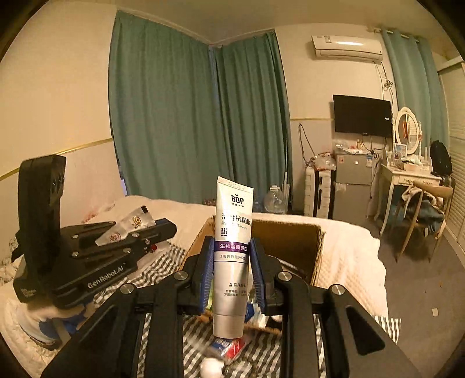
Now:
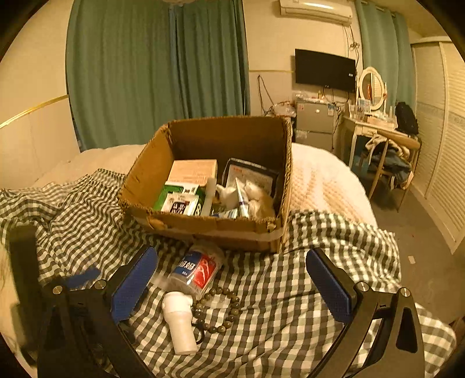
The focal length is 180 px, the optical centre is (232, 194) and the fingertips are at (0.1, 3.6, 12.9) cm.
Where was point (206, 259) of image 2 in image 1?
[238, 339]
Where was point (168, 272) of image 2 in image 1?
[207, 340]
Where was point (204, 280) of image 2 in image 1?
[234, 353]
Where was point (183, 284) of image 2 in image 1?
[218, 355]
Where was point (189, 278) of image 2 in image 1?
[223, 351]
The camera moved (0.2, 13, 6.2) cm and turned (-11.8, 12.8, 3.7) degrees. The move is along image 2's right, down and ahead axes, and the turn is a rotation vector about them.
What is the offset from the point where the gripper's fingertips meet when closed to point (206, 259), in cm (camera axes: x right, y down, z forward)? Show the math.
Match in image 1: (238, 339)
Lens distortion: too large to triangulate
Depth by eye ≈ 25.9 cm
Right of the camera ≈ -4.0 cm
Down from the camera ≈ 9.8 cm
From the fingertips = (right, down, depth) - fingertips = (-4.0, 9.8, 25.9) - (0.1, 3.6, 12.9) = (-4.1, 6.2, 13.0) cm
Is that point where the fingertips would close? no
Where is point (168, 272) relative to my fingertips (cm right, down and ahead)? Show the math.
Match in image 1: (207, 340)
Lens distortion: too large to triangulate
Depth by eye ≈ 29.0 cm
Right of the camera ≈ -11.7 cm
Down from the camera ≈ 14.1 cm
From the fingertips = (right, down, depth) - fingertips = (-11.7, 14.1, 29.0) - (0.1, 3.6, 12.9) = (-11.8, 10.5, 16.1) cm
Is that point where the fingertips would close? no
